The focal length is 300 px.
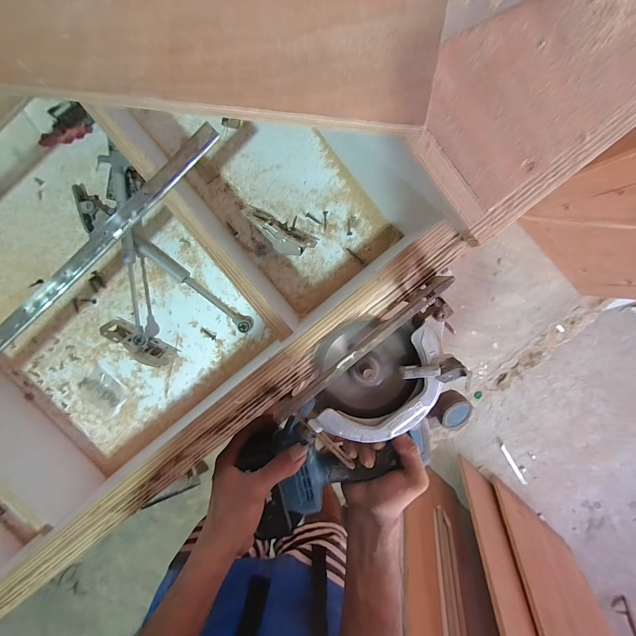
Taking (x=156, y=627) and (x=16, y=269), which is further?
(x=16, y=269)

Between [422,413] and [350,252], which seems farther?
[350,252]

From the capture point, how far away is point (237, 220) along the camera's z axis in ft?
1.430

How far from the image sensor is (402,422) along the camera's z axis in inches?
11.17

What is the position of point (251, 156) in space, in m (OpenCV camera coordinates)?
(-0.095, -0.231, 0.423)

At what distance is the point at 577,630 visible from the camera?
1.083 metres

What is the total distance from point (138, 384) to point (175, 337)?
100 millimetres

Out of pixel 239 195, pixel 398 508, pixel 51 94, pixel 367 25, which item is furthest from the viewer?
pixel 239 195

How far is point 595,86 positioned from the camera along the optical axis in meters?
0.231

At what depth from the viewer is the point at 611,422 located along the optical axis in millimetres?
1422

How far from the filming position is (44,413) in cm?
49.1

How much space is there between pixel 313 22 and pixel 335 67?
33 mm

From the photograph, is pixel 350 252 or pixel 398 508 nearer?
pixel 398 508

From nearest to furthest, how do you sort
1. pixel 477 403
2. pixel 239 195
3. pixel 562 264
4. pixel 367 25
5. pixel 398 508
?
pixel 367 25 < pixel 398 508 < pixel 239 195 < pixel 562 264 < pixel 477 403

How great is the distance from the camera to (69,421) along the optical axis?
1.618 ft

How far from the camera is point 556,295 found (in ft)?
3.397

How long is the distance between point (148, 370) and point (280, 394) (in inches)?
11.33

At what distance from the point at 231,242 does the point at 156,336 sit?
0.627ft

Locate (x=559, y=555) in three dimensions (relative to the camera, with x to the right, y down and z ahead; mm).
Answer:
(1136, 1117, 1394)

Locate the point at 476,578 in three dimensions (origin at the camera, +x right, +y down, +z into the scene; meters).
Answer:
(0.634, 1.040, 1.186)

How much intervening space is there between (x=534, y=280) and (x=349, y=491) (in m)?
1.029

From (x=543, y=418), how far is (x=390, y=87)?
1.695 m

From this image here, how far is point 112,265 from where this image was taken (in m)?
0.454
